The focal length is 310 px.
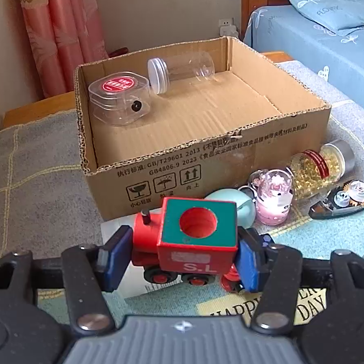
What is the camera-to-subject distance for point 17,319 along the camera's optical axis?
58 mm

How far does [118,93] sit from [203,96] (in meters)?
0.130

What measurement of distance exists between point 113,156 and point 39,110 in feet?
0.757

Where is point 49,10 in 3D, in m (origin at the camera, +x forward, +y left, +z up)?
(0.602, 0.323, 0.409)

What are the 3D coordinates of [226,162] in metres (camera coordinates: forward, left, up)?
(0.281, -0.041, 0.018)

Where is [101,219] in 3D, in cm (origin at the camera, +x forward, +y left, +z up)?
(30.2, 8.2, -3.8)

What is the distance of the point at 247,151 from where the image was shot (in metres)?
0.281

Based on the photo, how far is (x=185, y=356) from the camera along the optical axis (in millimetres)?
53

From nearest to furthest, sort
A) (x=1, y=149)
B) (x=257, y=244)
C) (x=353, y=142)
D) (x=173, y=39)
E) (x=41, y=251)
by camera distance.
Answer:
(x=257, y=244) < (x=41, y=251) < (x=353, y=142) < (x=1, y=149) < (x=173, y=39)

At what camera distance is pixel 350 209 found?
0.913 feet

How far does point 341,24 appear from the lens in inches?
38.88

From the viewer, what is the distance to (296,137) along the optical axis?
0.294 meters

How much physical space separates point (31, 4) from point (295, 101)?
62.3cm

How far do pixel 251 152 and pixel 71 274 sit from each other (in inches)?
9.08

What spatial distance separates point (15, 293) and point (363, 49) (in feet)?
3.773

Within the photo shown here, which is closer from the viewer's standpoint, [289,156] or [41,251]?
[41,251]

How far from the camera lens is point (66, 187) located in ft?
1.081

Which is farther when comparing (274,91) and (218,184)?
(274,91)

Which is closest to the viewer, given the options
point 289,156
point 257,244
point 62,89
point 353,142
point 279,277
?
point 279,277

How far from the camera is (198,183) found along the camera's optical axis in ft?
0.941

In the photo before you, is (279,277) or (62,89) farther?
(62,89)

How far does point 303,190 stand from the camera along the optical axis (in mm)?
278

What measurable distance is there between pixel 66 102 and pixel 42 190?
0.209m
